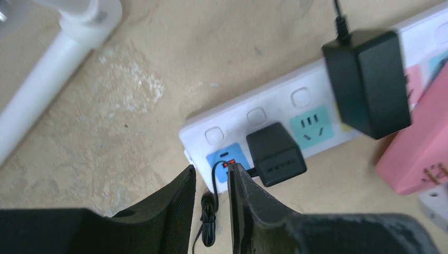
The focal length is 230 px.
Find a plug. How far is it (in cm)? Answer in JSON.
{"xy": [277, 157], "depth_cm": 16.8}
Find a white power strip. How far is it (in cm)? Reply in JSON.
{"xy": [293, 101], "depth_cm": 20.1}
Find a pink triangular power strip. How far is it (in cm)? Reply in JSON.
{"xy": [416, 153], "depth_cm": 19.1}
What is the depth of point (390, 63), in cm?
14.6
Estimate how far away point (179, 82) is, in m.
0.227
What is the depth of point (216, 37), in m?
0.215
